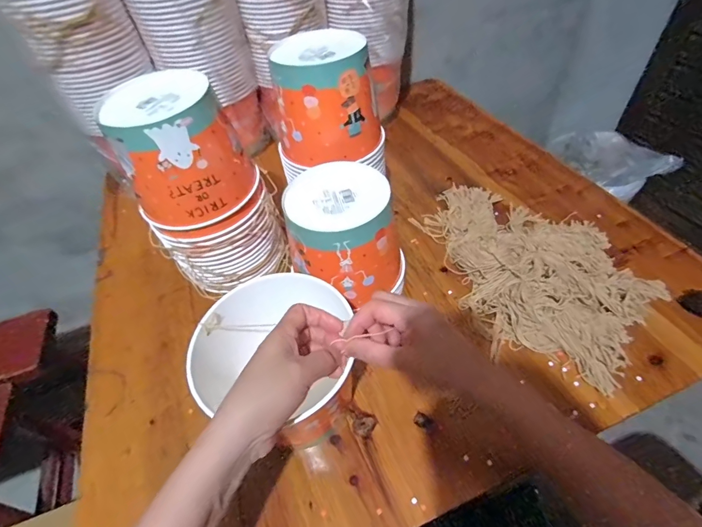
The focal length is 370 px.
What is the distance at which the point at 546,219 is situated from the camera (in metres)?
0.601

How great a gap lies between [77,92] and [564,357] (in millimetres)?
814

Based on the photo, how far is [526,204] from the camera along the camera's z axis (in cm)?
62.7

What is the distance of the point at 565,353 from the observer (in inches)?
17.64

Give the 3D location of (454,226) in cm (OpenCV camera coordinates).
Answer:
(16.6, -5.9, 58.8)

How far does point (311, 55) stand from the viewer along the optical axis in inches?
19.09

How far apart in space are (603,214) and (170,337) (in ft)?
2.263

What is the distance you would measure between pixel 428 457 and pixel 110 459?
1.192 feet

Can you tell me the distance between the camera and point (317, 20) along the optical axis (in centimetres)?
65.8

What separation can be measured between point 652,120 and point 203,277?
4.032 ft

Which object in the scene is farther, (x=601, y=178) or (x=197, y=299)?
(x=601, y=178)

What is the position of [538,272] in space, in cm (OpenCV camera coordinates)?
(24.9, 1.2, 49.0)

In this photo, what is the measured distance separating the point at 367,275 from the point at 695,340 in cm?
41.1

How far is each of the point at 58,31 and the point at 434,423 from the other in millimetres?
750

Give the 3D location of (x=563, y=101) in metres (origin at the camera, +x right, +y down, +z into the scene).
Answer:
(0.689, -0.524, 1.198)

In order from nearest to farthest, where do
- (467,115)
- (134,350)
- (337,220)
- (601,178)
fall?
1. (337,220)
2. (134,350)
3. (467,115)
4. (601,178)

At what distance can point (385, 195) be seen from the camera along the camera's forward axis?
433 mm

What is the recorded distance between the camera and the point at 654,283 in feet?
1.613

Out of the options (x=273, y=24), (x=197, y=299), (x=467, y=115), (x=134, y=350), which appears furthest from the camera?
(x=467, y=115)

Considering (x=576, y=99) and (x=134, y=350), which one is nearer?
(x=134, y=350)

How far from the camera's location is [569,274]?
49.6 cm

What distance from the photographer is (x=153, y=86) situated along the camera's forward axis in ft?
1.474
